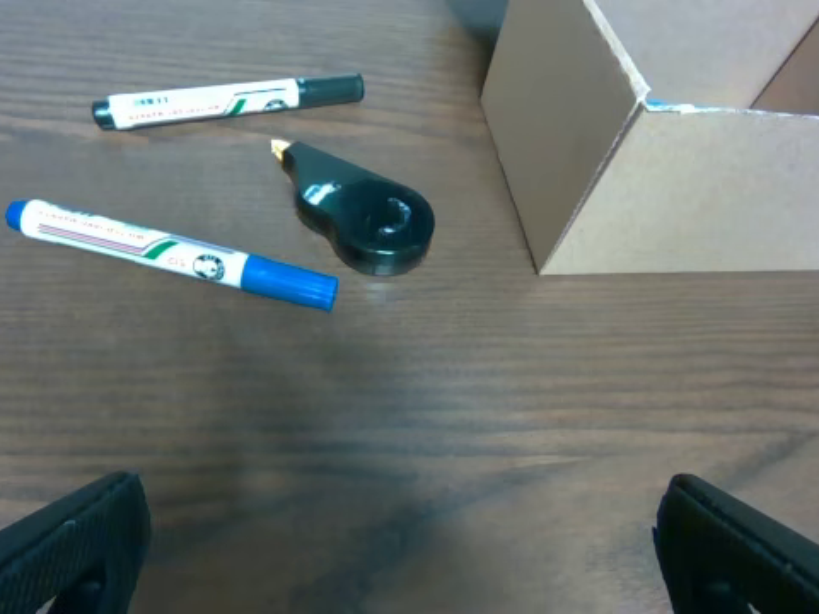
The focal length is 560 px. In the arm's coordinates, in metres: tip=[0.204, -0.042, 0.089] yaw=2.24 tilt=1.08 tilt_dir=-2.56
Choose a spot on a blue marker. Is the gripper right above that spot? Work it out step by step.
Blue marker: at (84, 231)
Where the gripper would land: (344, 595)
Gap right in the image ≈ -0.116 m
Gap up in the image ≈ 0.127 m
Image right, in the arm's axes = (cos(yaw), sin(yaw)) = (cos(2.24), sin(2.24)) = (-0.620, 0.784)
Image up, in the arm's axes = (-sin(yaw), cos(yaw)) = (-0.784, -0.620)
Move = gap right × image right + gap up × image up = -0.116 × (-0.620, 0.784) + 0.127 × (-0.784, -0.620) = (-0.028, -0.170) m
Goal = tip + move = (0.204, -0.042) + (-0.028, -0.170) = (0.176, -0.212) m
Distance to move = √((-0.028)² + (-0.170)²) = 0.172 m
Lined up (within 0.02 m)? 0.172 ≥ 0.02, so no
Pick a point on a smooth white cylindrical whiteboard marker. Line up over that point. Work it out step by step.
Smooth white cylindrical whiteboard marker: at (127, 111)
Where the gripper would land: (344, 595)
Gap right in the image ≈ -0.120 m
Gap up in the image ≈ 0.206 m
Image right, in the arm's axes = (cos(yaw), sin(yaw)) = (cos(2.24), sin(2.24)) = (-0.620, 0.784)
Image up, in the arm's axes = (-sin(yaw), cos(yaw)) = (-0.784, -0.620)
Move = gap right × image right + gap up × image up = -0.120 × (-0.620, 0.784) + 0.206 × (-0.784, -0.620) = (-0.087, -0.222) m
Goal = tip + move = (0.204, -0.042) + (-0.087, -0.222) = (0.117, -0.264) m
Distance to move = √((-0.087)² + (-0.222)²) = 0.238 m
Already lined up (within 0.02 m)? 0.238 ≥ 0.02, so no
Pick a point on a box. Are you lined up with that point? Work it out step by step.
Box: at (714, 127)
Where the gripper would land: (344, 595)
Gap right in the image ≈ 0.114 m
Gap up in the image ≈ 0.138 m
Image right, in the arm's axes = (cos(yaw), sin(yaw)) = (cos(2.24), sin(2.24)) = (-0.620, 0.784)
Image up, in the arm's axes = (-sin(yaw), cos(yaw)) = (-0.784, -0.620)
Move = gap right × image right + gap up × image up = 0.114 × (-0.620, 0.784) + 0.138 × (-0.784, -0.620) = (-0.179, 0.004) m
Goal = tip + move = (0.204, -0.042) + (-0.179, 0.004) = (0.025, -0.038) m
Distance to move = √((-0.179)² + 0.004²) = 0.179 m
Lined up (within 0.02 m)? 0.179 ≥ 0.02, so no
